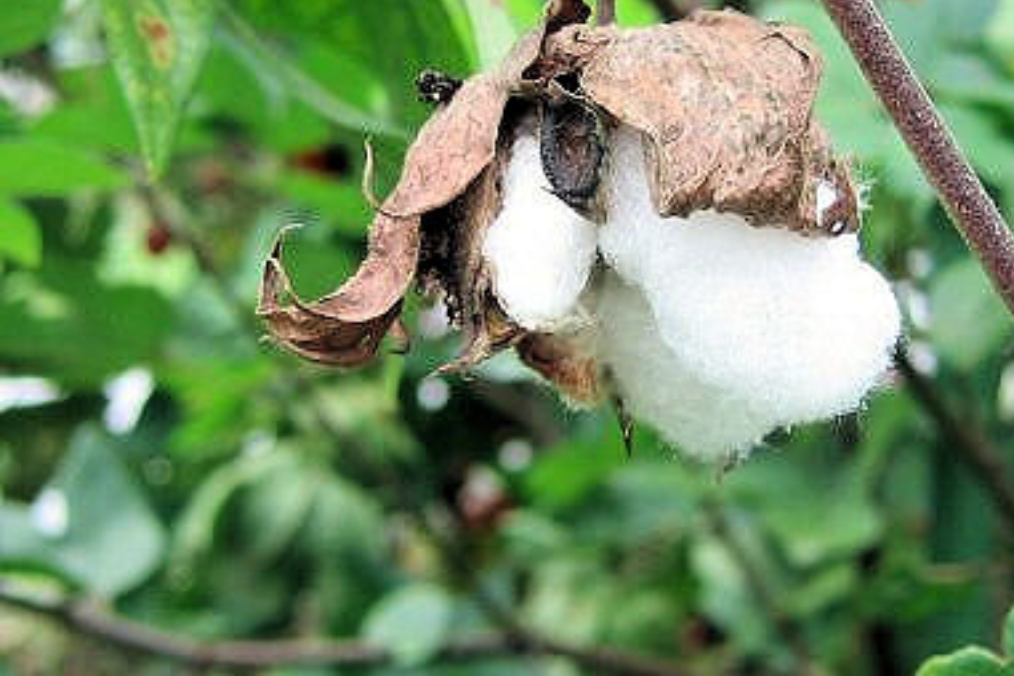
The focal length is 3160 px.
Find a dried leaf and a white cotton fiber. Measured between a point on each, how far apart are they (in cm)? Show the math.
Dried leaf: at (403, 211), depth ≈ 38.4 cm
White cotton fiber: at (743, 315), depth ≈ 39.2 cm
Difference in the image plane ≈ 4.4 cm
Depth difference = 39.2 - 38.4 = 0.8 cm
Total distance = √(difference in the image plane² + depth difference²) = √(4.4² + 0.8²) = 4.5 cm
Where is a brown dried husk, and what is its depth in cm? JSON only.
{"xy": [642, 86], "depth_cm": 37.8}
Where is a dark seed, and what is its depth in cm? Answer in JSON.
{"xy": [573, 153], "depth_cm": 38.8}
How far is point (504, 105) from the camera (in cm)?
38.7
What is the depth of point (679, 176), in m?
0.37
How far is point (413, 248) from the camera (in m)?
0.39
